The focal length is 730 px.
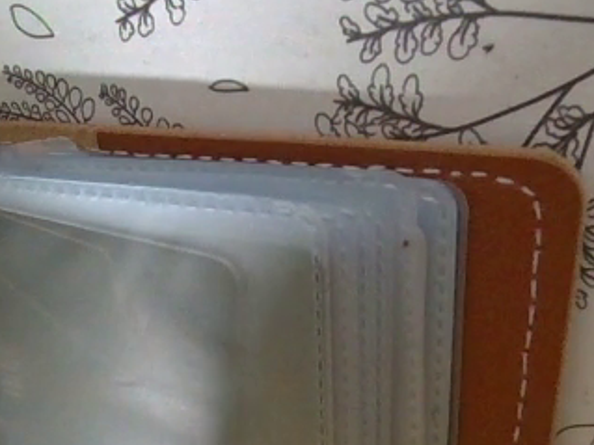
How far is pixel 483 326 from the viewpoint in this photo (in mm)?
79

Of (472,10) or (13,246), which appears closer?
(472,10)

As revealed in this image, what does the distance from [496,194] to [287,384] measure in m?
0.03

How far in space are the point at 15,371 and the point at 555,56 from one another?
0.08m

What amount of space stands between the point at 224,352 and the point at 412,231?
0.03 metres

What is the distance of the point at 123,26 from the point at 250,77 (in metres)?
0.02

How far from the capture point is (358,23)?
0.259 ft

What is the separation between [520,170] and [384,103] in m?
0.02

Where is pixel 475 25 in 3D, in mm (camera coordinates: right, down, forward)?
(18, -19, 75)

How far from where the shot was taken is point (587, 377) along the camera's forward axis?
0.08 m

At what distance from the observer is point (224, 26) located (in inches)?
3.35

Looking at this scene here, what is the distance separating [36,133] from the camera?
0.10 m

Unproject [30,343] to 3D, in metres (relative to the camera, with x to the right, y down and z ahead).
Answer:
(-0.038, 0.017, 0.101)

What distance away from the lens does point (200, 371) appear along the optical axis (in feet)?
0.30

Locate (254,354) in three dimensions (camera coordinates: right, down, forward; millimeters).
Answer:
(-5, 16, 87)

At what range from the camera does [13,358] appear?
0.10 meters

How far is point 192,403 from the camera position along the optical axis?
0.304 ft

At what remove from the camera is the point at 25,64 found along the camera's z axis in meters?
0.10

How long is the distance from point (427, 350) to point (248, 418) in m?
0.03
